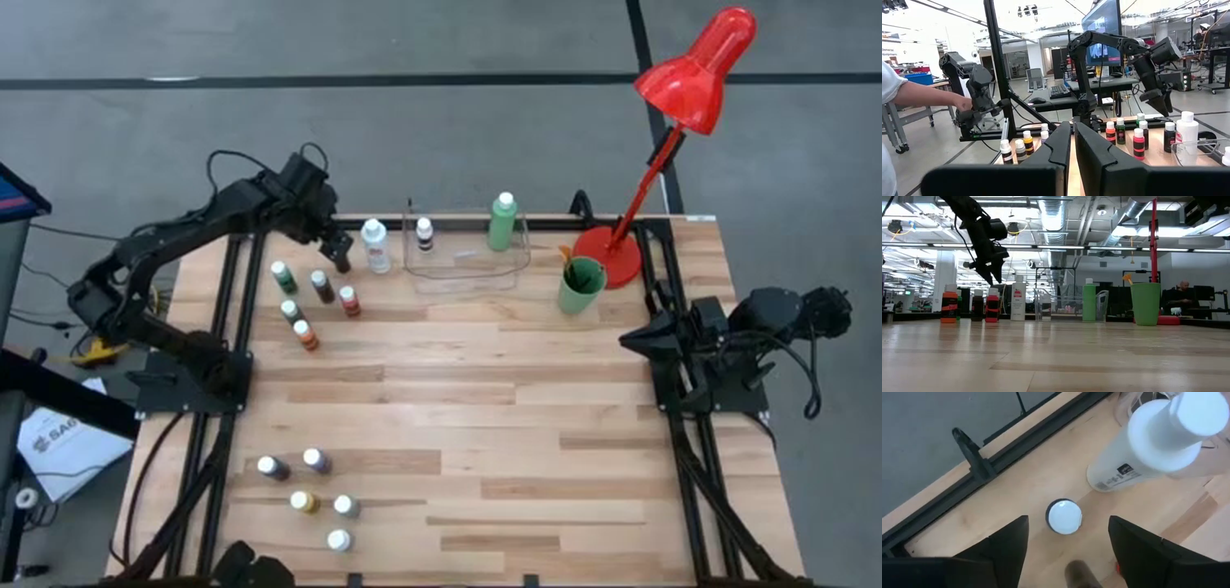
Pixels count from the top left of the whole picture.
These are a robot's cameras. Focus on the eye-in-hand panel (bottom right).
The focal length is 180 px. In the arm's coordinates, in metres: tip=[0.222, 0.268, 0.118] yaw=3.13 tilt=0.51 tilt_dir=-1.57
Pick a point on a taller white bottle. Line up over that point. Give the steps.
Taller white bottle: pixel (1153, 441)
Spot straight below the gripper: (1066, 521)
Gap right in the picture: about 0.049 m
Gap up in the picture: about 0.049 m
Picture right, in the arm's axes = (cos(yaw), sin(yaw)) = (cos(3.13), sin(3.13)) = (-1.000, 0.012)
Picture up, in the arm's axes = (-sin(yaw), cos(yaw)) = (-0.012, -1.000)
Move = gap right * picture right + gap up * picture up = 0.049 * (-1.000, 0.012) + 0.049 * (-0.012, -1.000) = (-0.050, -0.048) m
New position = tip + move = (0.222, 0.268) + (-0.050, -0.048) = (0.172, 0.220) m
Length of the move = sqrt((-0.050)^2 + (-0.048)^2) = 0.069 m
Lined up before the move (within 0.02 m)? 0.069 >= 0.02, so no
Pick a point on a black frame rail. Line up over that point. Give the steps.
Black frame rail: pixel (991, 463)
Spot straight below the gripper: (1066, 521)
Gap right in the picture: about -0.096 m
Gap up in the picture: about 0.073 m
Picture right, in the arm's axes = (cos(yaw), sin(yaw)) = (cos(3.13), sin(3.13)) = (-1.000, 0.012)
Picture up, in the arm's axes = (-sin(yaw), cos(yaw)) = (-0.012, -1.000)
Move = gap right * picture right + gap up * picture up = -0.096 * (-1.000, 0.012) + 0.073 * (-0.012, -1.000) = (0.095, -0.074) m
New position = tip + move = (0.222, 0.268) + (0.095, -0.074) = (0.317, 0.194) m
Length of the move = sqrt(0.095^2 + (-0.074)^2) = 0.120 m
Lined up before the move (within 0.02 m)? 0.120 >= 0.02, so no
